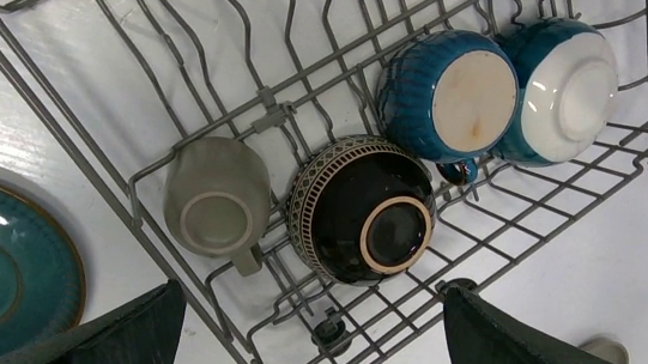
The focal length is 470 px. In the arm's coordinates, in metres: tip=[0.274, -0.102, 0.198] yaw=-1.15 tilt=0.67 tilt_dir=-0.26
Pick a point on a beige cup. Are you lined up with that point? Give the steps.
Beige cup: at (217, 199)
Going straight down, the gripper lands at: (217, 194)
Gap right in the image: about 0.000 m
Gap up in the image: about -0.004 m
Image right, in the arm's axes = (cos(yaw), sin(yaw)) = (cos(-1.15), sin(-1.15)) = (0.408, -0.913)
Image up, in the arm's axes = (-sin(yaw), cos(yaw)) = (0.913, 0.408)
Move = gap right * image right + gap up * image up = 0.000 * (0.408, -0.913) + (-0.004) * (0.913, 0.408) = (-0.004, -0.002) m
New position = tip + move = (0.274, -0.102) + (-0.004, -0.002) = (0.270, -0.104) m
Distance to move = sqrt((-0.004)^2 + (-0.002)^2) = 0.004 m
Lined up (within 0.02 m)? 0.004 < 0.02, so yes
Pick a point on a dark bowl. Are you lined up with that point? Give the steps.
Dark bowl: at (361, 202)
Going straight down, the gripper lands at: (217, 194)
Gap right in the image: about 0.089 m
Gap up in the image: about -0.017 m
Image right, in the arm's axes = (cos(yaw), sin(yaw)) = (cos(-1.15), sin(-1.15)) = (0.408, -0.913)
Image up, in the arm's axes = (-sin(yaw), cos(yaw)) = (0.913, 0.408)
Move = gap right * image right + gap up * image up = 0.089 * (0.408, -0.913) + (-0.017) * (0.913, 0.408) = (0.021, -0.088) m
New position = tip + move = (0.274, -0.102) + (0.021, -0.088) = (0.295, -0.190) m
Distance to move = sqrt(0.021^2 + (-0.088)^2) = 0.090 m
Lined up (within 0.02 m)? 0.090 >= 0.02, so no
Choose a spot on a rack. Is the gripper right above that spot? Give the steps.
Rack: at (291, 91)
Going straight down, the gripper lands at: (217, 194)
Gap right in the image: about 0.067 m
Gap up in the image: about 0.048 m
Image right, in the arm's axes = (cos(yaw), sin(yaw)) = (cos(-1.15), sin(-1.15)) = (0.408, -0.913)
Image up, in the arm's axes = (-sin(yaw), cos(yaw)) = (0.913, 0.408)
Move = gap right * image right + gap up * image up = 0.067 * (0.408, -0.913) + 0.048 * (0.913, 0.408) = (0.071, -0.042) m
New position = tip + move = (0.274, -0.102) + (0.071, -0.042) = (0.345, -0.144) m
Distance to move = sqrt(0.071^2 + (-0.042)^2) = 0.082 m
Lined up (within 0.02 m)? 0.082 >= 0.02, so no
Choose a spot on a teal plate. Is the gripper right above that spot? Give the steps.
Teal plate: at (17, 278)
Going straight down, the gripper lands at: (217, 194)
Gap right in the image: about -0.111 m
Gap up in the image: about -0.055 m
Image right, in the arm's axes = (cos(yaw), sin(yaw)) = (cos(-1.15), sin(-1.15)) = (0.408, -0.913)
Image up, in the arm's axes = (-sin(yaw), cos(yaw)) = (0.913, 0.408)
Move = gap right * image right + gap up * image up = -0.111 * (0.408, -0.913) + (-0.055) * (0.913, 0.408) = (-0.096, 0.079) m
New position = tip + move = (0.274, -0.102) + (-0.096, 0.079) = (0.178, -0.023) m
Distance to move = sqrt((-0.096)^2 + 0.079^2) = 0.124 m
Lined up (within 0.02 m)? 0.124 >= 0.02, so no
